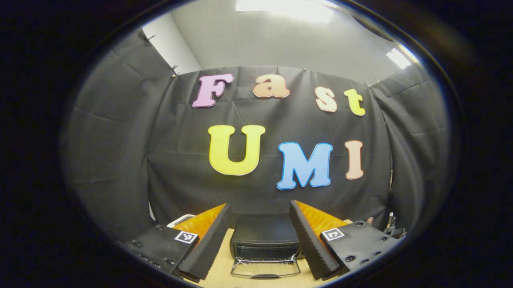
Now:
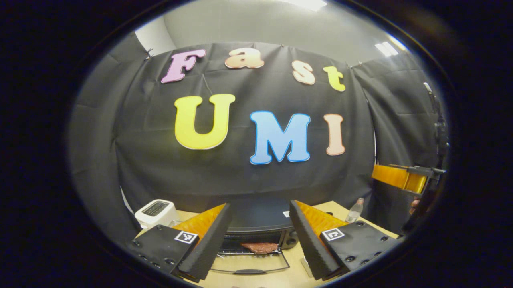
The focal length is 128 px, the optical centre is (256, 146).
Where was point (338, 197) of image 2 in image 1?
[354, 216]
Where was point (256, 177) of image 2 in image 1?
[281, 199]
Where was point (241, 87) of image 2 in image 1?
[270, 117]
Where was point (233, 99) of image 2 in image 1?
[263, 131]
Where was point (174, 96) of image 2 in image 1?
[207, 122]
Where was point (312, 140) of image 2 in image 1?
[333, 167]
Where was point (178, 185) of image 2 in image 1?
[209, 203]
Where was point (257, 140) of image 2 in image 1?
[284, 168]
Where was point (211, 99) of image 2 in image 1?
[242, 129]
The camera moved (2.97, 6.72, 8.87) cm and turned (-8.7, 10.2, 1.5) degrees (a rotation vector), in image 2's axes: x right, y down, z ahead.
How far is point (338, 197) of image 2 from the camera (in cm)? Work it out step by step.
Match in image 1: (354, 216)
Lens distortion: too large to triangulate
Depth ≈ 79.1 cm
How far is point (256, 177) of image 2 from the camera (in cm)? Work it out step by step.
Match in image 1: (281, 199)
Lens distortion: too large to triangulate
Depth ≈ 68.1 cm
